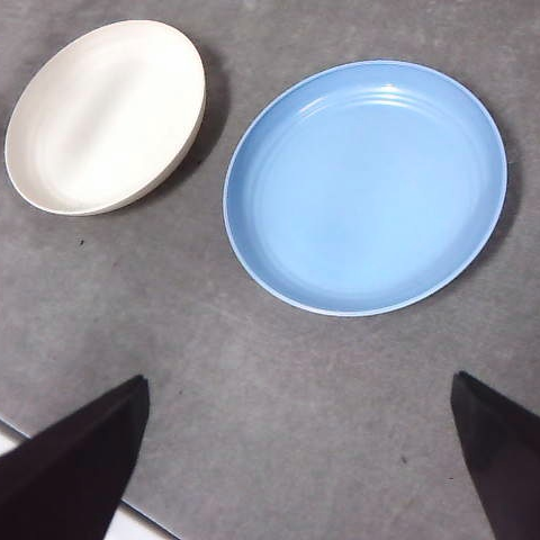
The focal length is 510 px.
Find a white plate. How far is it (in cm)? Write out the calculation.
Position in the image: (107, 111)
Endpoints: (17, 189), (196, 50)
Span in the image = √((196 - 17)² + (189 - 50)²) = 227 px
Physical span ≈ 19.7 cm
Depth = focal length · physical span / span in the image = 510 · 19.7 / 227 = 44.3 cm
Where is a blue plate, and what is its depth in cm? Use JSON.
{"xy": [365, 185], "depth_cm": 37.8}
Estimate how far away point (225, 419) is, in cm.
35.0
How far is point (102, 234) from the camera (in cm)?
43.5
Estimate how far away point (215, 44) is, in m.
0.478
